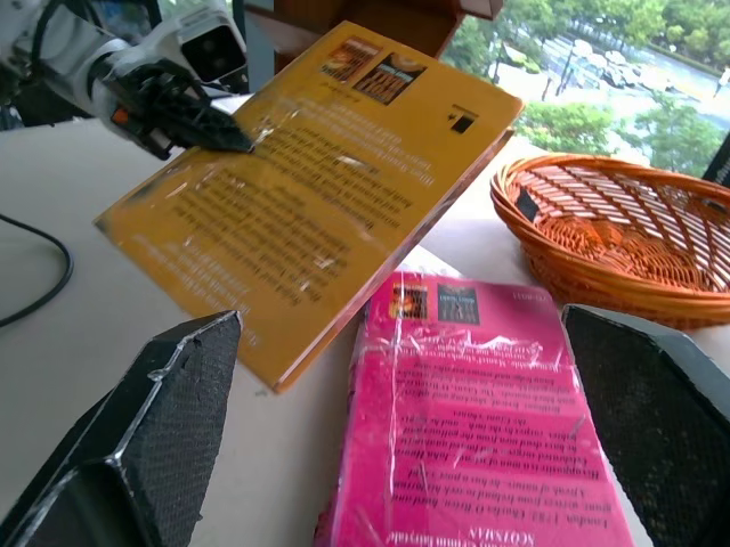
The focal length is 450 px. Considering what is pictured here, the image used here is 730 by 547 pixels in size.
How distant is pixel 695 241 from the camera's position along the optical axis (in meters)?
0.39

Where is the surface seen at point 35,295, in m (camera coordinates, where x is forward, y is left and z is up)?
(0.341, 0.247, -0.017)

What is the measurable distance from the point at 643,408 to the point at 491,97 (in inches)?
8.88

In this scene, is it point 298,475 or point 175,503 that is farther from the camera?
point 298,475

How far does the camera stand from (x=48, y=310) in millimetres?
330

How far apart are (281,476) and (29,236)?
334 mm

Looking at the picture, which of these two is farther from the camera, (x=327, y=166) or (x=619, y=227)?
(x=619, y=227)

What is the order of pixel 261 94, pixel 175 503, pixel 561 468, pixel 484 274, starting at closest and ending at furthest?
pixel 175 503, pixel 561 468, pixel 261 94, pixel 484 274

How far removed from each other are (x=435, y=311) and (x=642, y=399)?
237 mm

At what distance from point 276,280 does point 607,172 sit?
360mm

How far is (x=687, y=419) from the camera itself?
64 millimetres

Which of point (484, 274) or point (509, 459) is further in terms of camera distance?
point (484, 274)

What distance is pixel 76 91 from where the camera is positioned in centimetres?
31.8

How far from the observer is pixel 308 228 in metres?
0.23

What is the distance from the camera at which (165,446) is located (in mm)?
66

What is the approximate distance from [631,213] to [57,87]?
498 mm

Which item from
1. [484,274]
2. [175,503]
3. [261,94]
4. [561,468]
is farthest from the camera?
[484,274]

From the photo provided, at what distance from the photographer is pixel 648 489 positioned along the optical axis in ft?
0.23

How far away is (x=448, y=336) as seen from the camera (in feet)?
0.96

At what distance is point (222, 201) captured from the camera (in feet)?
0.81

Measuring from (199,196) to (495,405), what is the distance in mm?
203

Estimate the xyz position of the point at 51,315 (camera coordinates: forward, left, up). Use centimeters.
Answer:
(32.6, 22.4, -3.0)

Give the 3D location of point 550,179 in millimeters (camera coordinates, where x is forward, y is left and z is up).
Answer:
(440, -189, 93)
